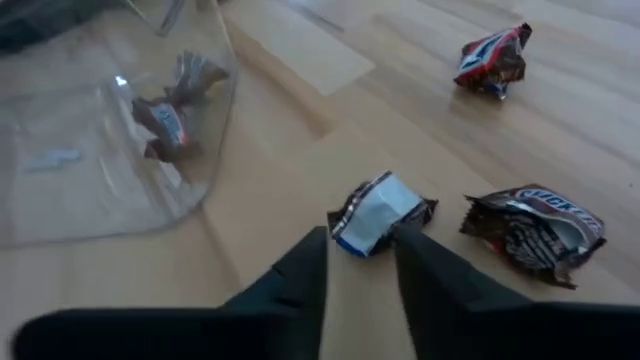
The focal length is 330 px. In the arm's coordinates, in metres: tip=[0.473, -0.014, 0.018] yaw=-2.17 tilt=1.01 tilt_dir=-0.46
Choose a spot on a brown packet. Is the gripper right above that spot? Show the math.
Brown packet: pixel (543, 231)
Spot straight below the gripper: (360, 256)
Gap right in the image: about 0.060 m
Gap up in the image: about -0.001 m
Image right, in the arm's axes = (cos(yaw), sin(yaw)) = (cos(-2.17), sin(-2.17)) = (-0.564, -0.826)
Image up, in the arm's axes = (-sin(yaw), cos(yaw)) = (0.826, -0.564)
Move = gap right * image right + gap up * image up = 0.060 * (-0.564, -0.826) + (-0.001) * (0.826, -0.564) = (-0.035, -0.049) m
Goal = tip + move = (0.473, -0.014) + (-0.035, -0.049) = (0.438, -0.063) m
Length of the move = sqrt((-0.035)^2 + (-0.049)^2) = 0.060 m
Lined up (within 0.02 m)? 0.060 >= 0.02, so no
